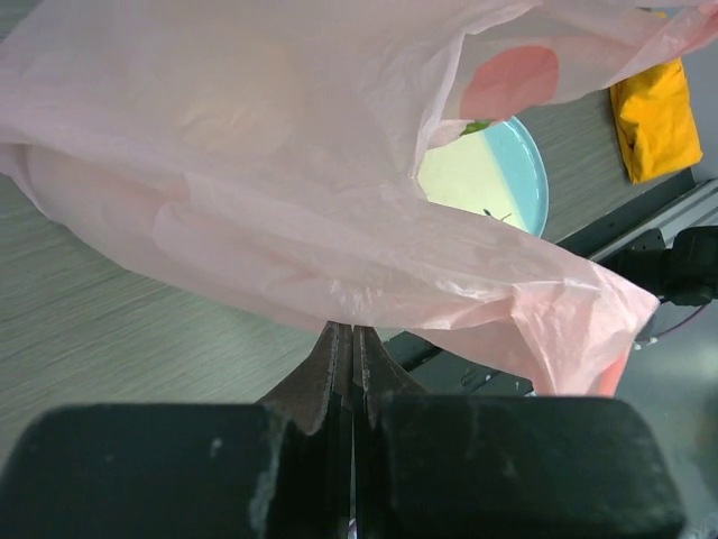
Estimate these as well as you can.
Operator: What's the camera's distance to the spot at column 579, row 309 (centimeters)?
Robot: 12.3 centimeters.
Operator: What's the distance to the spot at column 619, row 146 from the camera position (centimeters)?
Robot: 63.6 centimeters.
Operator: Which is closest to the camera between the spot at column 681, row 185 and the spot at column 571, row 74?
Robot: The spot at column 571, row 74.
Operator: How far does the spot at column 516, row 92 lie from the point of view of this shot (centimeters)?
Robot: 29.2 centimeters.
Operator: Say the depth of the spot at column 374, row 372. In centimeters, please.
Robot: 9.7 centimeters.
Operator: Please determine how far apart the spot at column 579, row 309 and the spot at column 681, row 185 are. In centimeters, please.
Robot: 77.6 centimeters.
